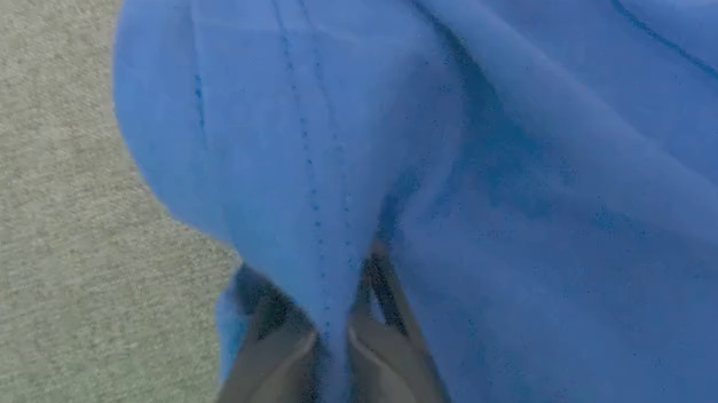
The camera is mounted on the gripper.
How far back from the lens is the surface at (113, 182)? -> Around 132mm.
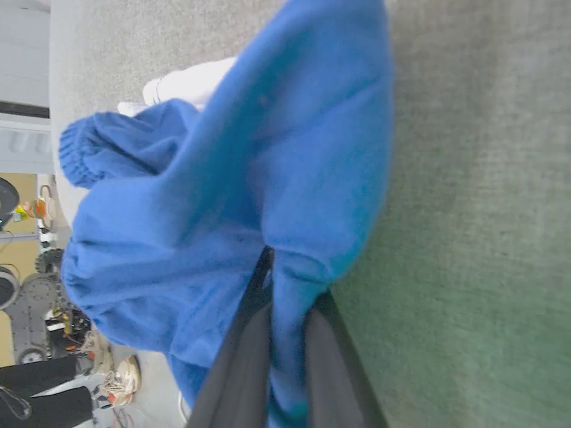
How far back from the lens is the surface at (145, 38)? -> Around 199mm.
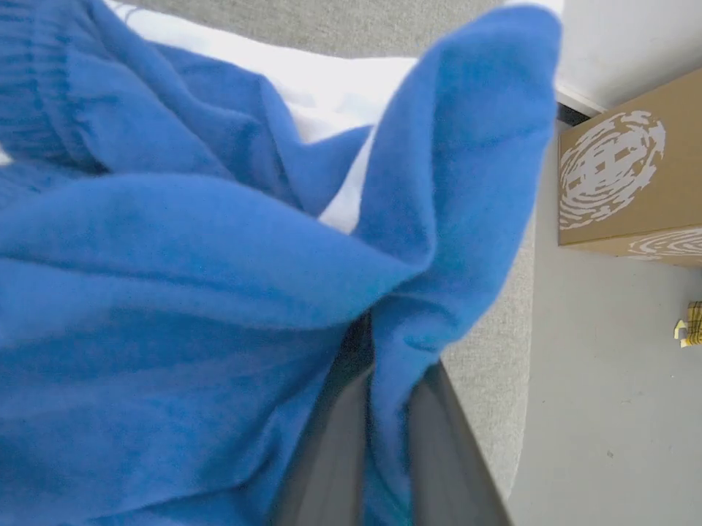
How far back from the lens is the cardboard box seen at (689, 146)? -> Around 525mm.
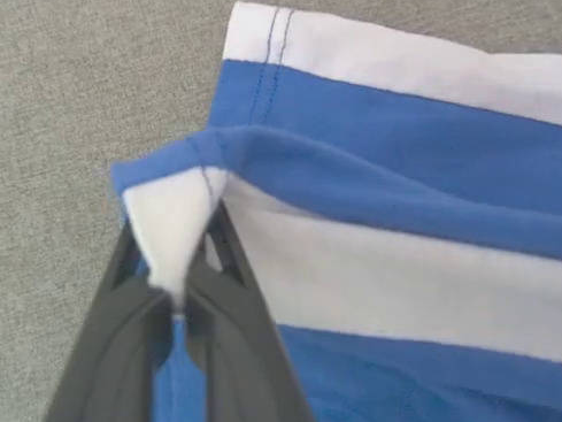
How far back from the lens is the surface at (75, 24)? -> Around 213mm.
